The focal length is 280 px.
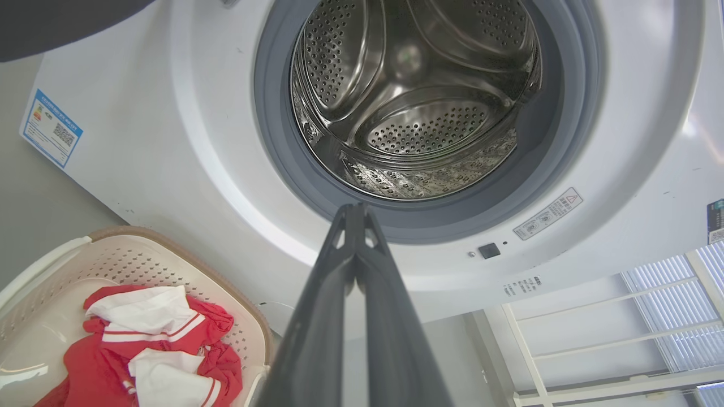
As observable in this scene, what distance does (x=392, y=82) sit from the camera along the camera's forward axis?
0.645m

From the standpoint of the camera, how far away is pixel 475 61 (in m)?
0.579

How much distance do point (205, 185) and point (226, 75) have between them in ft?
0.485

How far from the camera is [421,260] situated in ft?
1.348

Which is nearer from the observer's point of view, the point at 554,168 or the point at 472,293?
the point at 554,168

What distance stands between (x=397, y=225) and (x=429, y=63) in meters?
0.410

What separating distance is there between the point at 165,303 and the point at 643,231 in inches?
24.25

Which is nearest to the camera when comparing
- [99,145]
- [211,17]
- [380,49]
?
[211,17]

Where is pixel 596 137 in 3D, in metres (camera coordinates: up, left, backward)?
(0.060, -0.237, -0.271)

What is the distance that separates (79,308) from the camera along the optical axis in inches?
14.65

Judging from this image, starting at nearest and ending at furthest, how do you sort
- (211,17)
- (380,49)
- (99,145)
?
(211,17) → (99,145) → (380,49)

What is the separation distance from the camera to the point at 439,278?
41.6 cm

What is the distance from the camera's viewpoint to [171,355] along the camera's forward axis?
0.365 m

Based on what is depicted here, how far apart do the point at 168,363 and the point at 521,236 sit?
488 mm

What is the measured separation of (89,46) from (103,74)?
30mm

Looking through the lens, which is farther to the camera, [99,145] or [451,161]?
[451,161]

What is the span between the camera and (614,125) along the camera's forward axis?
260 mm

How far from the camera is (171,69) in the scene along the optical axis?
28.3 cm

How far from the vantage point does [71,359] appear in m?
0.319

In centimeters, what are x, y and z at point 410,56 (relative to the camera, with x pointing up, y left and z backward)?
(30.6, -11.1, -60.5)

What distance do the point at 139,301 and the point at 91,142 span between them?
22.5 centimetres

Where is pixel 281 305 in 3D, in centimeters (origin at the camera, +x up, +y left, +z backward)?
(-19.7, 14.1, -50.4)

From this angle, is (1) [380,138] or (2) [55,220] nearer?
(2) [55,220]
